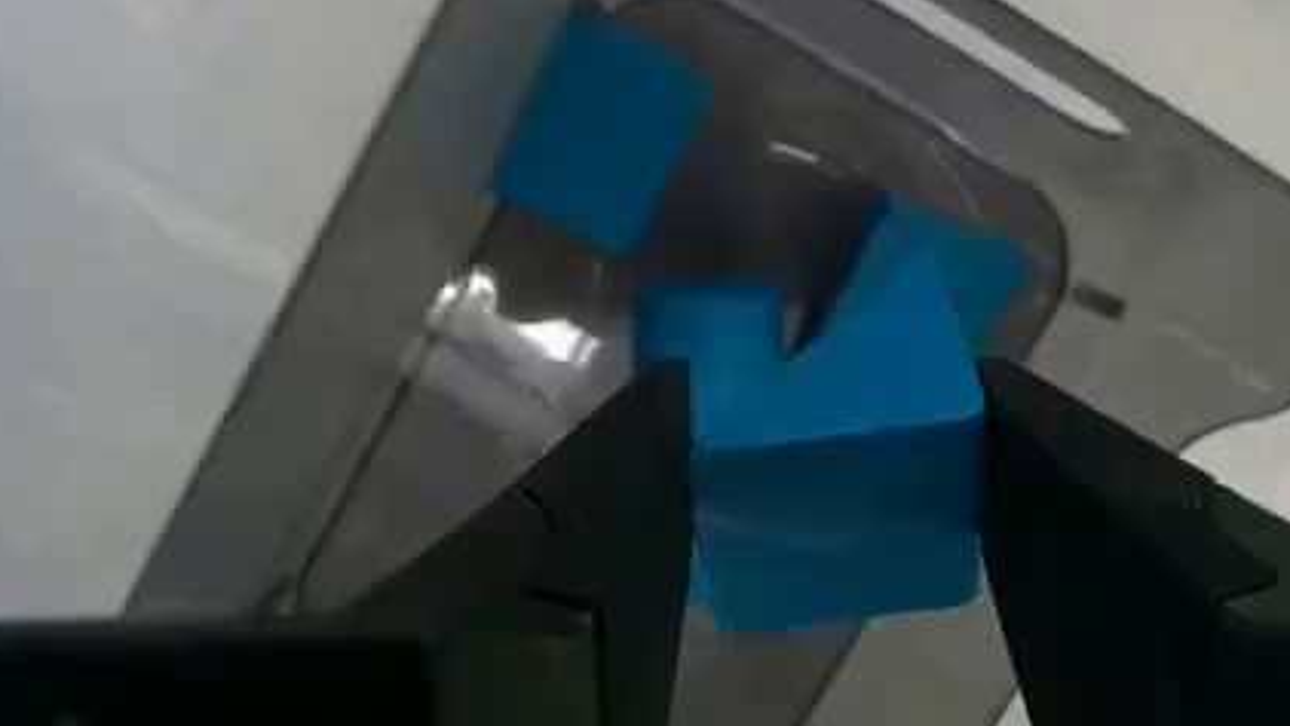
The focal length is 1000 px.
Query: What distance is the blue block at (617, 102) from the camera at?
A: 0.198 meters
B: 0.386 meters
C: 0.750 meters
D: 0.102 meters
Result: A: 0.198 meters
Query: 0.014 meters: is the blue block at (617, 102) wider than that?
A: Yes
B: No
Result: A: Yes
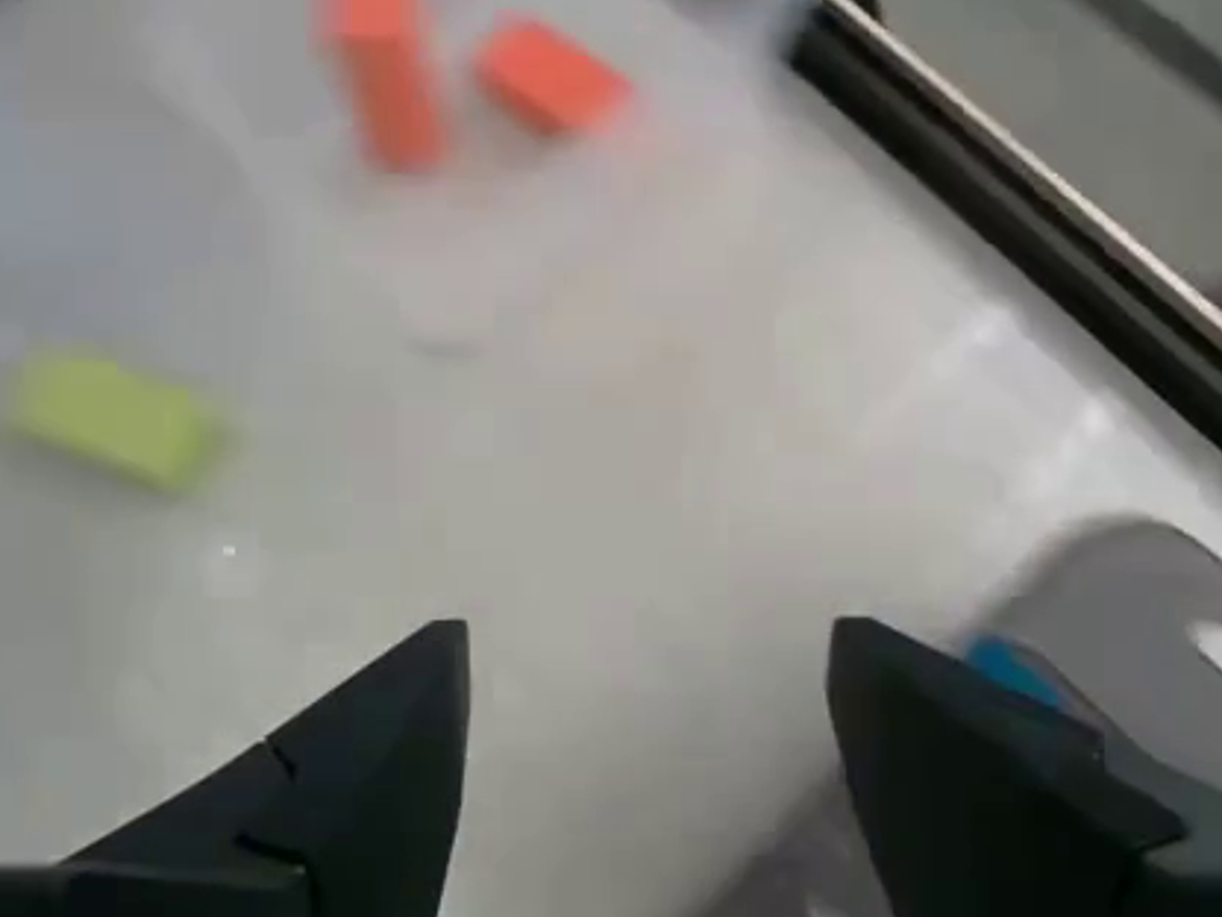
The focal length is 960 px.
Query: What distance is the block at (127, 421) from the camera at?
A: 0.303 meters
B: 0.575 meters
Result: A: 0.303 meters
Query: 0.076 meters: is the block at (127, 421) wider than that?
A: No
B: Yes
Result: A: No
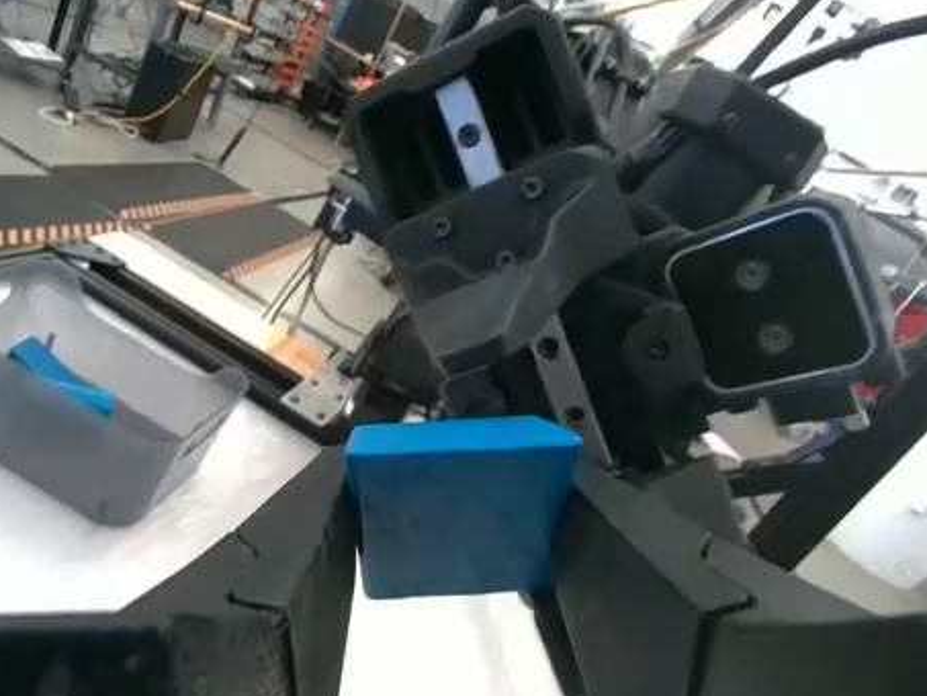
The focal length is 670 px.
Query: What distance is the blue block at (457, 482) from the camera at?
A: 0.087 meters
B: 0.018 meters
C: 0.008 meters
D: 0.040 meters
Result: A: 0.087 meters
